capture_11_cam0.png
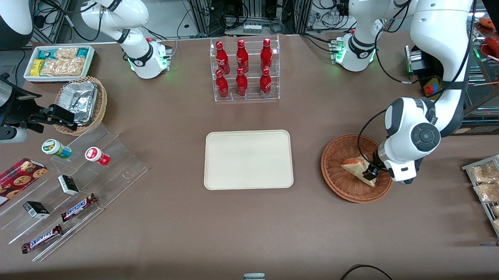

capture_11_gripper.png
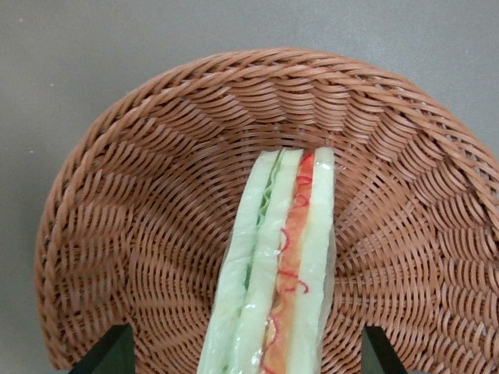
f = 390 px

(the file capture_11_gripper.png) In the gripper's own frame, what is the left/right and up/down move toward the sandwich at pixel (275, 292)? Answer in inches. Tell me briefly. The move is 0.4 in right and 0.5 in up.
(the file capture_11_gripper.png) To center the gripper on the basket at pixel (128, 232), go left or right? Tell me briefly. left
